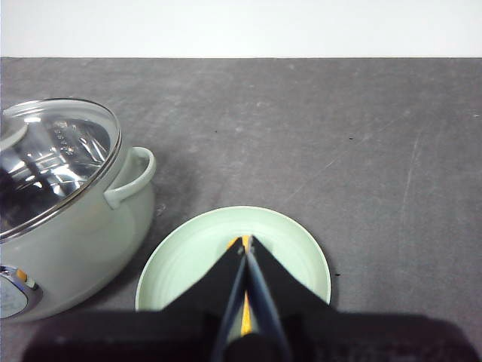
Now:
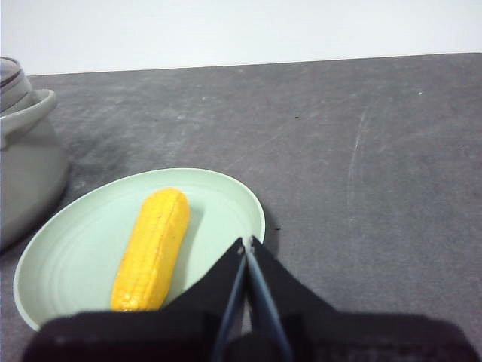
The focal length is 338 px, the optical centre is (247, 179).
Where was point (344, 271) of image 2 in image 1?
hidden
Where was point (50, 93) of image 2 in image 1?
[151, 157]
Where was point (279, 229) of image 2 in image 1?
[339, 275]
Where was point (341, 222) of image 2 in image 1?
[393, 273]
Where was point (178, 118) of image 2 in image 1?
[237, 131]
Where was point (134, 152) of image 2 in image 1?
[202, 172]
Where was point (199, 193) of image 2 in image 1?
[268, 231]
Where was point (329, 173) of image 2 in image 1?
[382, 214]
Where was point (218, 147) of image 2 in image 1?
[278, 172]
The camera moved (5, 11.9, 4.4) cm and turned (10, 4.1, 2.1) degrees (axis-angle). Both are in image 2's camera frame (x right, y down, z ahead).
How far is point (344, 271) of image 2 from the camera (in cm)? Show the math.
In image 1: hidden, so can't triangulate
Estimated depth ≈ 26.7 cm
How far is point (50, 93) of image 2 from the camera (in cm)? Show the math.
In image 1: (151, 157)
Lens distortion: small
Corrected for the turn = (151, 157) rotated by (-10, -4.1, -2.1) degrees = (124, 220)
Shift in y = 220 − 93 = 127 px
Pixels from centre = 220 − 179 = 41 px
Depth = (focal length × move down − pixels from centre × move ahead) / shift = (338 × 11.9 − 41 × 4.4) / 127 = (4022.2 − 180.4) / 127 = 3841.8 / 127 = 30.3 cm
